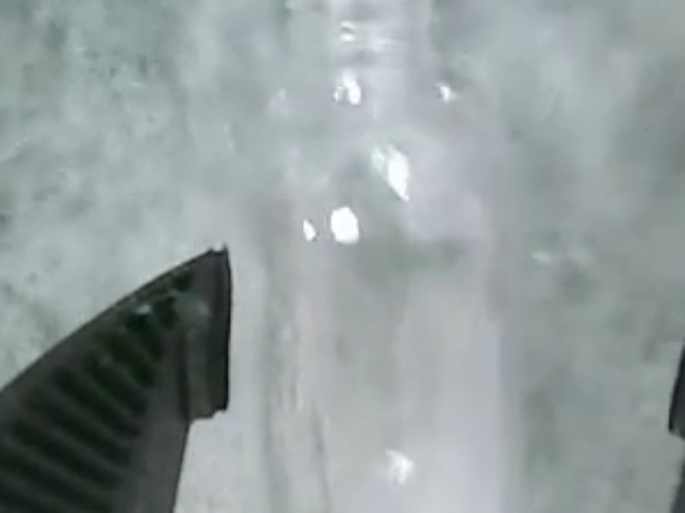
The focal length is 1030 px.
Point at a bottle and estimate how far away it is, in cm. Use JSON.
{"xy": [387, 391], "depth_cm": 17.5}
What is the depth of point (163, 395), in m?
0.108
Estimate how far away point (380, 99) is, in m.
0.162
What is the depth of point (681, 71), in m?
0.168
